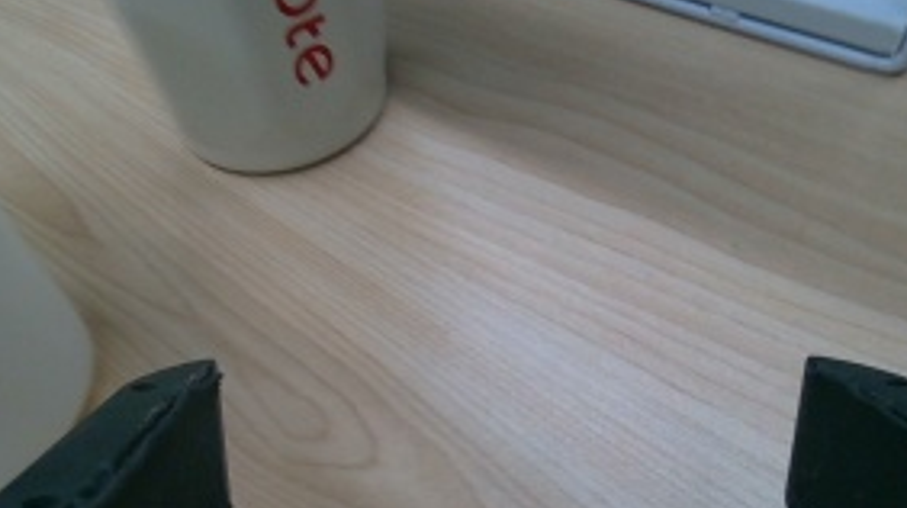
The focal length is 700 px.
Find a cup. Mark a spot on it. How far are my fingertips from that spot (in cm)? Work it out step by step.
Where the fingertips would meet: at (501, 381), depth ≈ 11.2 cm
Cup: at (255, 27), depth ≈ 17.3 cm
Forward = object depth - fingertip depth = 17.3 - 11.2 = 6.1 cm
Right of the fingertips ≈ -5.6 cm
Down from the fingertips ≈ -8.4 cm
Straight-line distance = √(forward² + right² + down²) = √(6.1² + (-5.6)² + (-8.4)²) = 11.8 cm
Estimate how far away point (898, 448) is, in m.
0.076
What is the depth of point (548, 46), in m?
0.245
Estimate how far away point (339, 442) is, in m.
0.162
